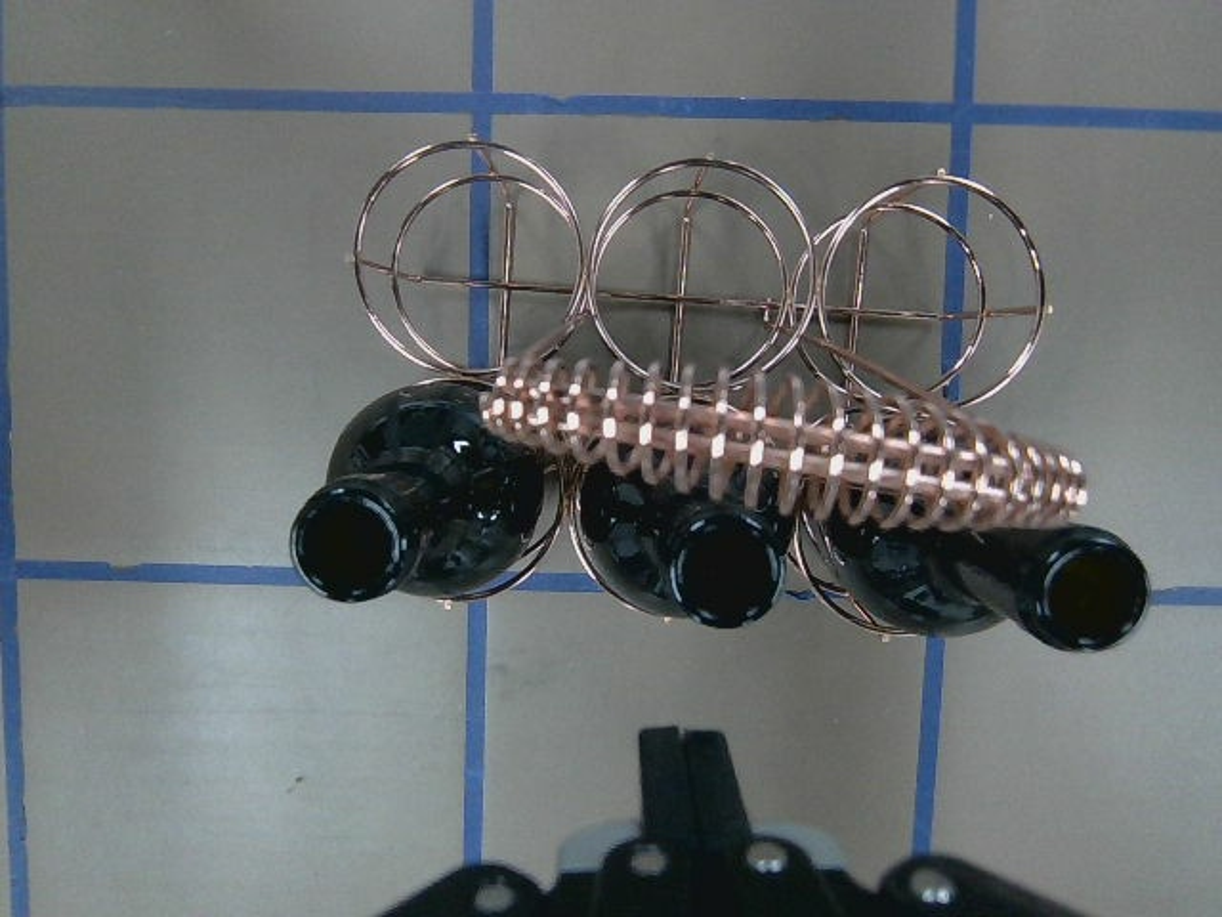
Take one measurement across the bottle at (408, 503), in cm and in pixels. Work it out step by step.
True span ~ 6.9 cm
Opposite edges: (344, 431), (481, 585)
Apparent span = sqrt((481 - 344)**2 + (585 - 431)**2) = 206 px
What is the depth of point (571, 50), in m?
0.43
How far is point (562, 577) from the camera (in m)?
0.46
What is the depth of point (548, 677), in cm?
46.0
